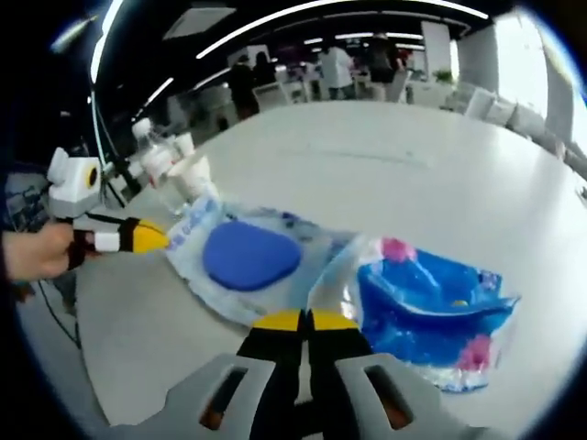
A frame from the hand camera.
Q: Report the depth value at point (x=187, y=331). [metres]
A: 0.138 m
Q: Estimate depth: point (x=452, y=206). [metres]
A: 0.186 m
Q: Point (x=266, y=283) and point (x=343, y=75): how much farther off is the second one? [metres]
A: 1.788 m
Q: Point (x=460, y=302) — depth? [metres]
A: 0.094 m
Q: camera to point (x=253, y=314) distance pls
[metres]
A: 0.137 m
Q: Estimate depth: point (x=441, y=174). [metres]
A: 0.235 m
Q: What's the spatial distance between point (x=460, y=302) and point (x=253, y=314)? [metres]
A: 0.156 m
